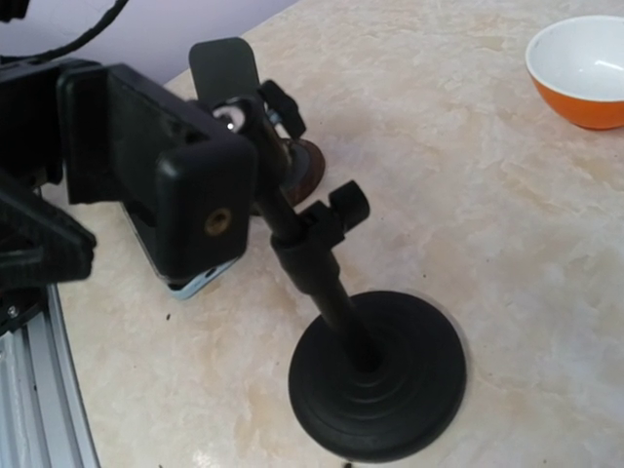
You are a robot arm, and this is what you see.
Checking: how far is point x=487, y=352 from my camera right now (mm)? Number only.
291
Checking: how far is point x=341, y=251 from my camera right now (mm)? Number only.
380
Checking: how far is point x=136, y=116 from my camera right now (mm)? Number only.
134
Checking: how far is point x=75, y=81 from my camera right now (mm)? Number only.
139
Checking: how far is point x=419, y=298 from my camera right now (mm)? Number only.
319
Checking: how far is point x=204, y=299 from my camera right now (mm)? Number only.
397
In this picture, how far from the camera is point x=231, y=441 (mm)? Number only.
311
